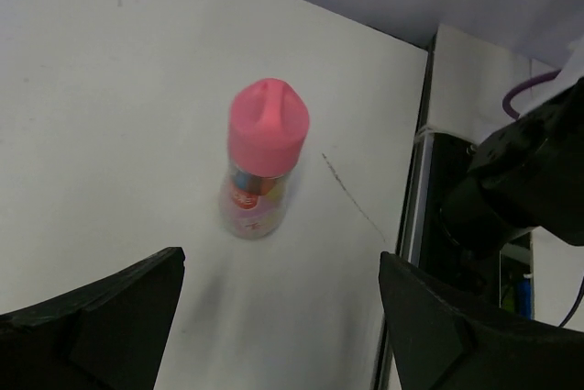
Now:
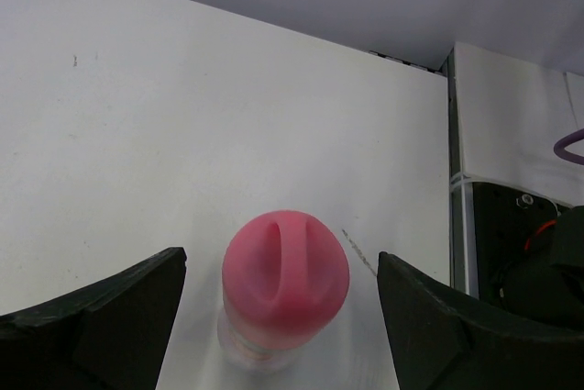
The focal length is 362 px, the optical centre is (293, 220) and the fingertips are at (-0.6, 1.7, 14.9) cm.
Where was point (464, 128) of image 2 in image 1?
[434, 90]
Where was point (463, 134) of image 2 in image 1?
[432, 95]
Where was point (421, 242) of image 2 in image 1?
[385, 172]
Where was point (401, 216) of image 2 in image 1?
[371, 150]
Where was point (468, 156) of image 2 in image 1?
[433, 111]
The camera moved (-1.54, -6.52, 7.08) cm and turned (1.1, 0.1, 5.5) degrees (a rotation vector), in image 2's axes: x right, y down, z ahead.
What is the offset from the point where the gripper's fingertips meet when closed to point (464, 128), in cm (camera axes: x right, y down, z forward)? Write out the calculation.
Same point in image 1: (434, 90)
Lens distortion: small
Corrected for the turn = (434, 90) rotated by (-1.1, -0.1, -5.5) degrees = (420, 85)
Disparity in x = 420 − 464 = -44 px
Pixels from centre = 420 − 293 = 127 px
Depth = (focal length × move right − pixels from centre × move ahead) / disparity = (362 × (-1.54) − 127 × 7.08) / (-44) = (-557.48 − 899.16) / (-44) = -1456.64 / (-44) = 33.1 cm
Right of the camera ≈ 15.9 cm
Down from the camera ≈ -8.6 cm
Offset = (right, down, depth) − fingertips = (15.9, -8.6, 33.1) − (-0.6, 1.7, 14.9) = (16.5, -10.3, 18.2) cm
Would closing now pinch that exact spot? no
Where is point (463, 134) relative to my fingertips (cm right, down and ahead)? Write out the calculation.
Same point in image 1: (432, 95)
Lens distortion: small
Corrected for the turn = (432, 95) rotated by (-1.1, -0.1, -5.5) degrees = (418, 90)
Disparity in x = 418 − 463 = -45 px
Pixels from centre = 418 − 293 = 125 px
Depth = (focal length × move right − pixels from centre × move ahead) / disparity = (362 × (-1.54) − 125 × 7.08) / (-45) = (-557.48 − 885) / (-45) = -1442.48 / (-45) = 32.1 cm
Right of the camera ≈ 15.2 cm
Down from the camera ≈ -7.7 cm
Offset = (right, down, depth) − fingertips = (15.2, -7.7, 32.1) − (-0.6, 1.7, 14.9) = (15.8, -9.4, 17.2) cm
Would closing now pinch that exact spot? no
